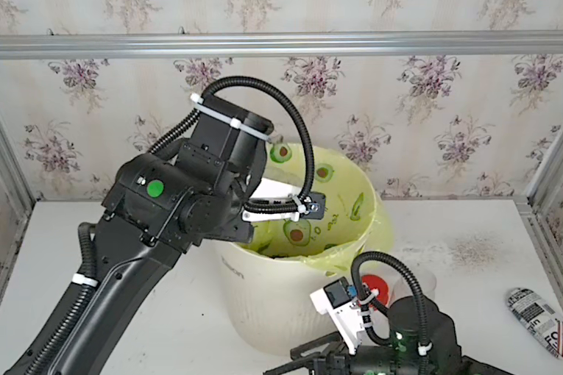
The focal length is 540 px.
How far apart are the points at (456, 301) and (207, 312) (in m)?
0.50
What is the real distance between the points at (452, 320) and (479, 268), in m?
0.59
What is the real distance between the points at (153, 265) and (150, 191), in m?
0.06
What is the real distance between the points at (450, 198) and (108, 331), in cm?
102.8
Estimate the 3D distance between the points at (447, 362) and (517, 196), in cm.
83.0
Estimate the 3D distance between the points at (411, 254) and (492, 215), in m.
0.24
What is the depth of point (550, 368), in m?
0.98
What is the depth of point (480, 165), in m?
1.22
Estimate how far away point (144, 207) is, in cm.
45.1
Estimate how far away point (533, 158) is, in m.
1.21
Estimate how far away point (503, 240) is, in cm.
117.3
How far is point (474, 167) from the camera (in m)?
1.23
